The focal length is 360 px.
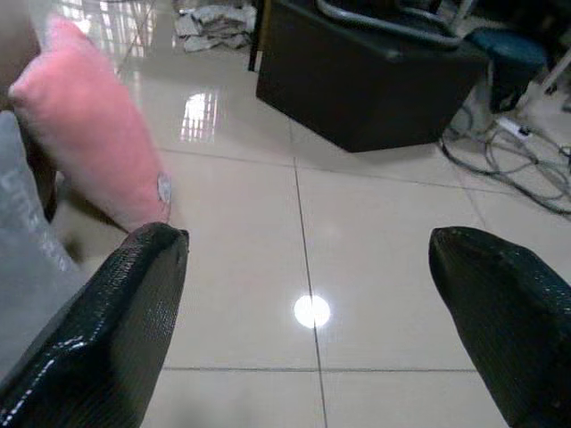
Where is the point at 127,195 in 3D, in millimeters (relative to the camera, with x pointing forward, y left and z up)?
(643, 280, 25)

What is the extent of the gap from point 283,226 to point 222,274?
18.3 centimetres

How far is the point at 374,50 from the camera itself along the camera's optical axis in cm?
84.5

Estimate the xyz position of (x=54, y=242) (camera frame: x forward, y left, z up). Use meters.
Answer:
(0.450, 0.285, -0.041)

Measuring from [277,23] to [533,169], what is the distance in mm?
949

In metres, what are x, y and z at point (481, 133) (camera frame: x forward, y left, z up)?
(1.229, -0.663, 0.260)

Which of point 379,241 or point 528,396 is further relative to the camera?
point 379,241

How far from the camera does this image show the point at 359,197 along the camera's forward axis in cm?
93.4

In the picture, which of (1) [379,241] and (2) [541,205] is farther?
(2) [541,205]

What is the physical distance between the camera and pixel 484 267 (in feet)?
0.251

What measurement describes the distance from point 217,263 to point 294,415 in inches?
12.18

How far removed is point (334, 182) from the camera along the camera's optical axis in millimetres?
950

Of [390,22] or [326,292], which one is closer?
[326,292]

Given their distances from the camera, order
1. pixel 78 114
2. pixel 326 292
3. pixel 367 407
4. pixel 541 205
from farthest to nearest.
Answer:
pixel 541 205, pixel 326 292, pixel 367 407, pixel 78 114

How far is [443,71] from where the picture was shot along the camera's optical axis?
0.930 meters

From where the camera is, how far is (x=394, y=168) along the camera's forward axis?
1.045m

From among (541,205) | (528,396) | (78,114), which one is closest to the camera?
(528,396)

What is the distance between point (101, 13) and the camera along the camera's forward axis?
129.0 cm

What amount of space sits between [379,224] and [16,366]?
87.7 cm

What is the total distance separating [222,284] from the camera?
2.330 ft

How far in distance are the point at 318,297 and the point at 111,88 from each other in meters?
0.536

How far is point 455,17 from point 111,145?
1.032 metres

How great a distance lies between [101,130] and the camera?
0.558 m
